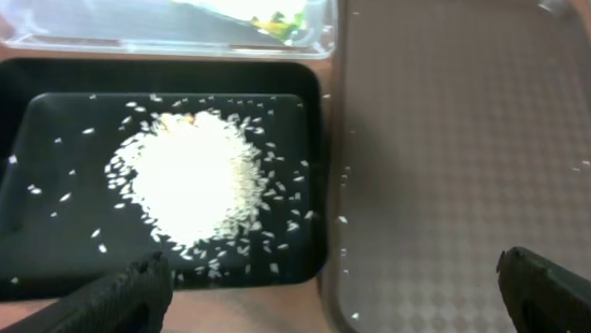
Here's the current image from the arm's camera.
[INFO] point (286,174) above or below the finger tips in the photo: Above
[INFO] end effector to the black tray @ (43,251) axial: 12.9cm
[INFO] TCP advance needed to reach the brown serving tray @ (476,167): 22.3cm
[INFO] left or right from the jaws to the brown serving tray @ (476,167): Right
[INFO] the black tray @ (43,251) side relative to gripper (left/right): Left
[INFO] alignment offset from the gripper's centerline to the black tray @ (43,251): Left by 22.1cm, down by 11.7cm
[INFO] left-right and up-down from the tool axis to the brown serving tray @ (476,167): Right by 13.9cm, down by 9.5cm
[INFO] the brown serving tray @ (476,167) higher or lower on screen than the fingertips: Higher
